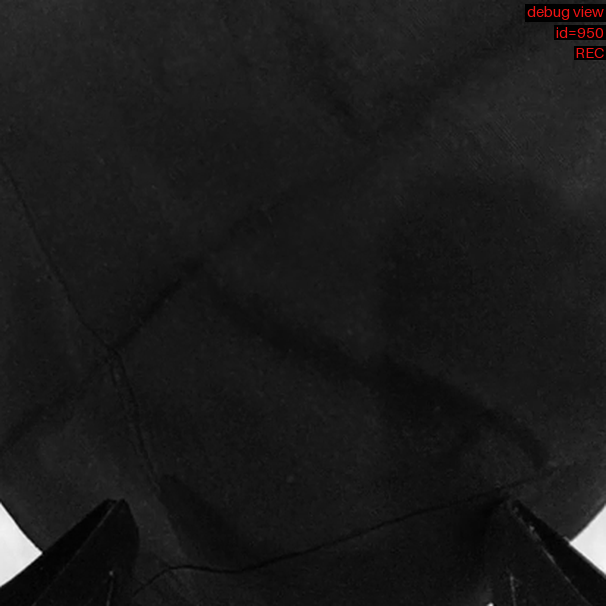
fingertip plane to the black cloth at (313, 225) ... 3.8 centimetres
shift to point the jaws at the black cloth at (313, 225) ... 0.0 centimetres to the right; 5.2 centimetres up
